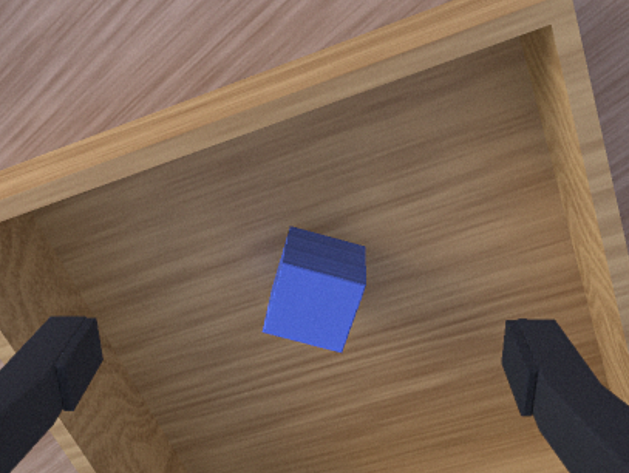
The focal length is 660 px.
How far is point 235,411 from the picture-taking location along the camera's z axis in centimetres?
27.0

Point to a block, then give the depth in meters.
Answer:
[316, 289], 0.210 meters

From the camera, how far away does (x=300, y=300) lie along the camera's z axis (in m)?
0.212

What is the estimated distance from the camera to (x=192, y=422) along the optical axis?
0.898 feet

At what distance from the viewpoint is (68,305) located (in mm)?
240

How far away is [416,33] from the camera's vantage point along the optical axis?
0.568 ft

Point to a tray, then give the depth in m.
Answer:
[419,368], 0.255 m

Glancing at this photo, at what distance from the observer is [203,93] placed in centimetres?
21.5

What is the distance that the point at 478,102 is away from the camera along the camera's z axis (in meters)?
0.208

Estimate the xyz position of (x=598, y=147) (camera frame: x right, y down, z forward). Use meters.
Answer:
(0.072, -0.023, 0.166)

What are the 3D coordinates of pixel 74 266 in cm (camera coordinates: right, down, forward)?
(-8.8, 1.1, 24.3)

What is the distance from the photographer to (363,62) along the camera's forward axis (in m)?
0.165
